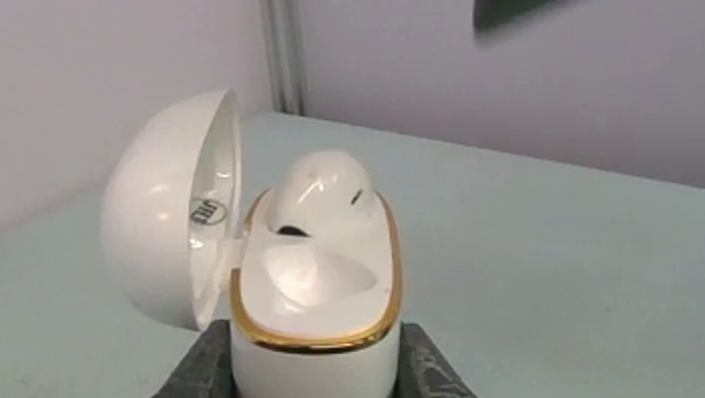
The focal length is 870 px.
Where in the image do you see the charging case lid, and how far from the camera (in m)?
[165,204], 0.105 m

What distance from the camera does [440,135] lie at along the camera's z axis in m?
0.91

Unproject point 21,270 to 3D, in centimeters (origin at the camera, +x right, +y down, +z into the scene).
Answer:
(-26.4, 5.7, 67.9)

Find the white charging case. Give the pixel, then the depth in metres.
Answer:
(310,354), 0.103 metres

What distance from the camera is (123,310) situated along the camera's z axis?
61.1 cm

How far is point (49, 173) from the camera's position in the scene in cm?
78.2

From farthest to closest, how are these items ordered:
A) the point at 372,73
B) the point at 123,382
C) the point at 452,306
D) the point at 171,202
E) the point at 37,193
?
the point at 372,73 > the point at 37,193 > the point at 452,306 > the point at 123,382 > the point at 171,202

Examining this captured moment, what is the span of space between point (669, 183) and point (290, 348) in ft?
2.23

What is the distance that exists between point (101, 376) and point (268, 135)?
1.384 feet

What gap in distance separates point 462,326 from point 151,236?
0.47 m

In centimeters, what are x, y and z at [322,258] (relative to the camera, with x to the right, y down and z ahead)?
(-0.4, 0.8, 11.9)

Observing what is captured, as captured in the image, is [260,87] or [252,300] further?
[260,87]

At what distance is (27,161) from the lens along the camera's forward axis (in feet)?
2.50

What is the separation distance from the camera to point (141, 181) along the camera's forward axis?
0.349 feet

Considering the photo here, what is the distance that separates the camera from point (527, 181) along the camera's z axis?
2.476 feet

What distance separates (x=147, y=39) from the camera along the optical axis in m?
0.84

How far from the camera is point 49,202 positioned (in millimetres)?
787

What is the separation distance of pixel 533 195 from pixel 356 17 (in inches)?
12.08

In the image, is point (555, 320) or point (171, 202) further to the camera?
point (555, 320)
